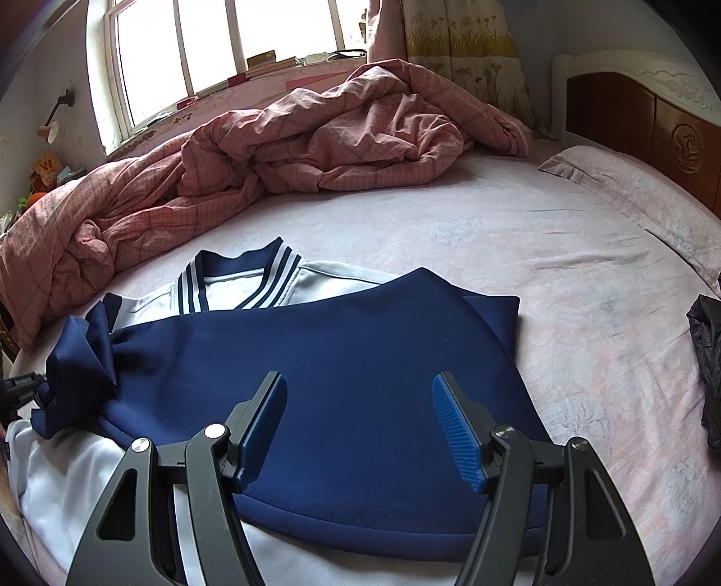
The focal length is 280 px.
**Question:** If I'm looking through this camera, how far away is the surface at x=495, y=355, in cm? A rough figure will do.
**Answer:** 18 cm.

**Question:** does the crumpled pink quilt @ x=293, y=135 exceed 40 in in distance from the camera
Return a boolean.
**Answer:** False

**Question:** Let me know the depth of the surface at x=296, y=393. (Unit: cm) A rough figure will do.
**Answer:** 19 cm.

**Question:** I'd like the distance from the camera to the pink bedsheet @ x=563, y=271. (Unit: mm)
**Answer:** 259 mm.

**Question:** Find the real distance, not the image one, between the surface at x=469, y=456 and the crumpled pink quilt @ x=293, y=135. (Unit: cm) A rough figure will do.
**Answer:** 61 cm.

